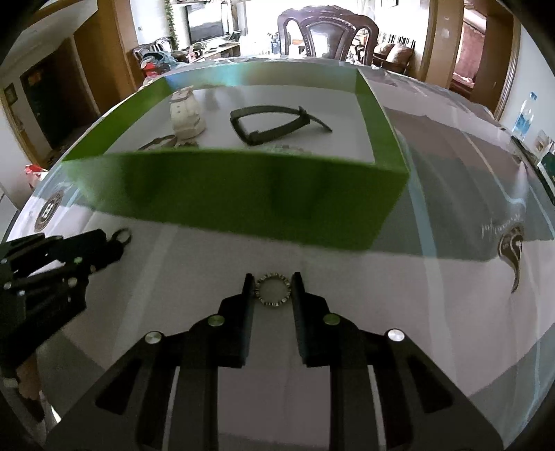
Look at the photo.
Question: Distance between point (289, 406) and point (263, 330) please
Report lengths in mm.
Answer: They're about 49mm apart.

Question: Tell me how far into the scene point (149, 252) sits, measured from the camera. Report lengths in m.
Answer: It's about 0.147m away.

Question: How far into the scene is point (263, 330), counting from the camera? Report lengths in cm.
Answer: Around 11.4cm.

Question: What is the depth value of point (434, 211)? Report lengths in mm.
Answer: Its depth is about 157mm.

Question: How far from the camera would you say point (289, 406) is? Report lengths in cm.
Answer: Point (289, 406) sits about 8.6cm away.

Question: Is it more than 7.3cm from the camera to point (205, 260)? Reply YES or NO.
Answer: YES

